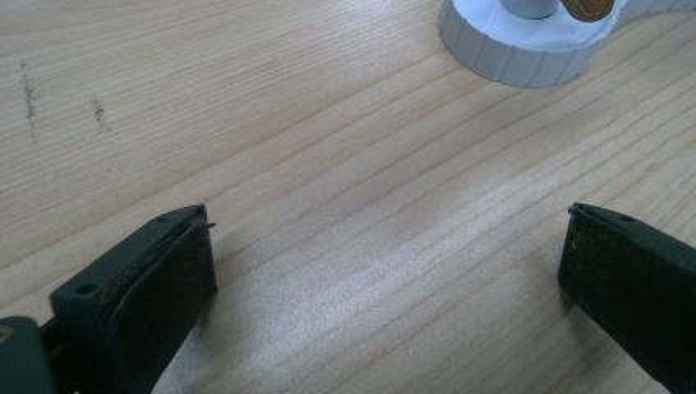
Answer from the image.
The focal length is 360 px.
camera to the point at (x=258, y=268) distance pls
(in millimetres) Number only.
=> 97
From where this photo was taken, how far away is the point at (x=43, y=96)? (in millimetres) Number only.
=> 125
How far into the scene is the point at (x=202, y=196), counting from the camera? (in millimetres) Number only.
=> 107
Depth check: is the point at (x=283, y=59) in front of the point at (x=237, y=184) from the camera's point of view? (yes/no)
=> No.
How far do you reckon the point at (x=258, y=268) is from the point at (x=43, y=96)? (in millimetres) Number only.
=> 104
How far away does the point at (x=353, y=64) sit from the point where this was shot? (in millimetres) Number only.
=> 131
